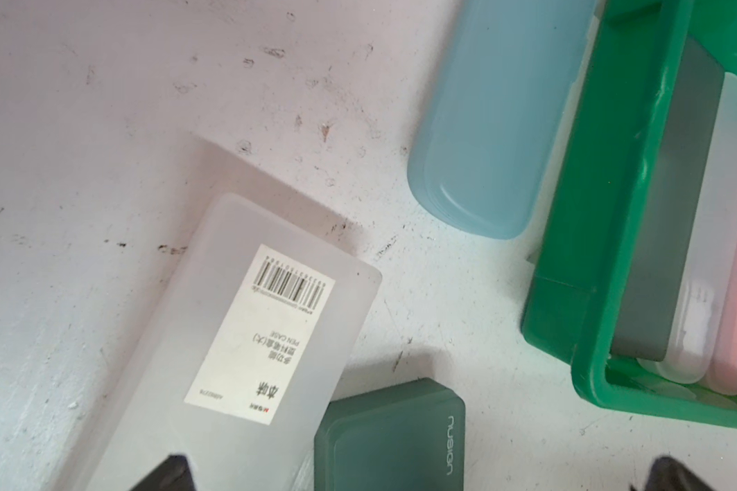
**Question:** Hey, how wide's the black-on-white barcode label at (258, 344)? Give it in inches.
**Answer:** About 1.2 in, judging by the image.

